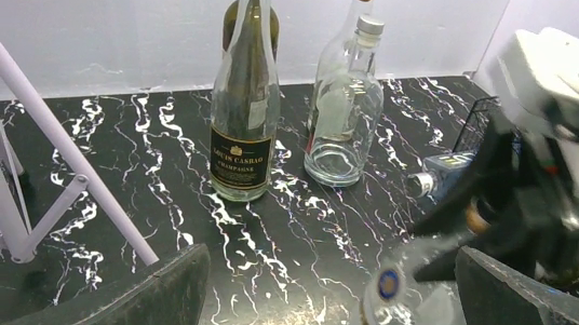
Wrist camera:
how far ahead along the gripper direction is the silver cap at pixel [368, 24]
In inches, please.
Answer:
~16.0 inches
The bottle at pixel [245, 96] is on the left or the right of the end effector?
Answer:
Left
For alignment with the silver cap at pixel [368, 24], would you move the gripper left or right?
Answer:
Right
Forward gap along the tool axis between gripper tips and the bottle at pixel [245, 96], in inches?
Answer:
~12.4 inches
